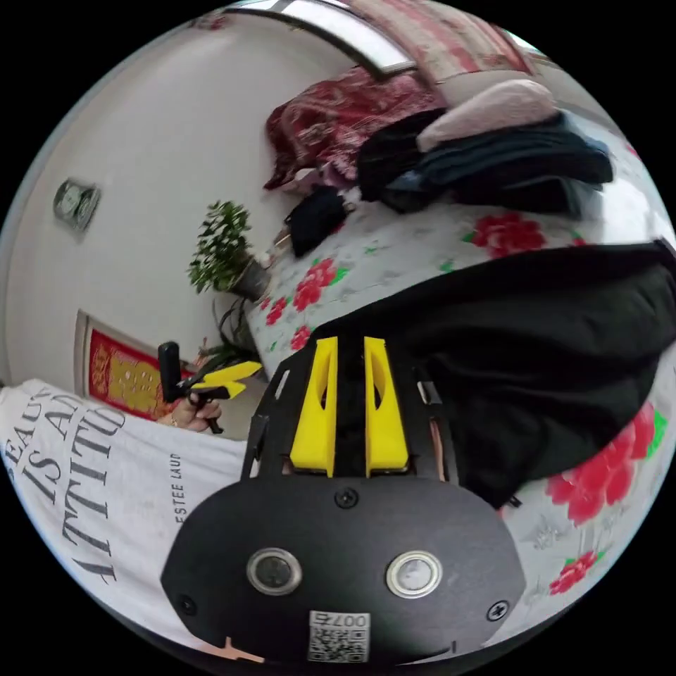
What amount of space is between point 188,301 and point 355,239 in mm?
981

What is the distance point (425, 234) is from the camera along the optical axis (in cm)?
37.6

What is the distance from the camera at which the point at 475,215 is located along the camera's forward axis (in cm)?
30.0

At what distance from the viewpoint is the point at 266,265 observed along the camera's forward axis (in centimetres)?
102.0

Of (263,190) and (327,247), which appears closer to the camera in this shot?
(327,247)

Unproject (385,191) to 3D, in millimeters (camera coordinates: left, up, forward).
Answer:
(-120, 405, 427)

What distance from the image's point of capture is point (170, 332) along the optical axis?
91.2 cm

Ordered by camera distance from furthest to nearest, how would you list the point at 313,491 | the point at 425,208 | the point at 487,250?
the point at 425,208, the point at 487,250, the point at 313,491

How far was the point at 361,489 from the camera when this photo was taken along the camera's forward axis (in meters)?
0.05

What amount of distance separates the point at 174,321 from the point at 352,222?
1.08 metres

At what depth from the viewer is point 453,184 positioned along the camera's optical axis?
0.895ft

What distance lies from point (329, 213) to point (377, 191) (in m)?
0.25

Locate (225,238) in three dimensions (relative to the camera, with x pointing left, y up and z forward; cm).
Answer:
(45.2, 41.8, 64.0)

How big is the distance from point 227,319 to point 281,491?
1.14 m

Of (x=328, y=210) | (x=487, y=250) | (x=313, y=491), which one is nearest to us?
(x=313, y=491)

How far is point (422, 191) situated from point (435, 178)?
0.10 m

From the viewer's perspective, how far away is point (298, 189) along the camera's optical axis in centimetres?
89.7

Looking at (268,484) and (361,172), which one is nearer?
(268,484)

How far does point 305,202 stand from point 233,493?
3.144 ft

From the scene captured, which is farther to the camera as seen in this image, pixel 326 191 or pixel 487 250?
pixel 326 191

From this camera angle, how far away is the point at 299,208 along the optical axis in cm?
73.5

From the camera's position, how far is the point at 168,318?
881 millimetres

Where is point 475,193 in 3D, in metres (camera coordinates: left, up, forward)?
(-0.280, 0.310, 0.278)
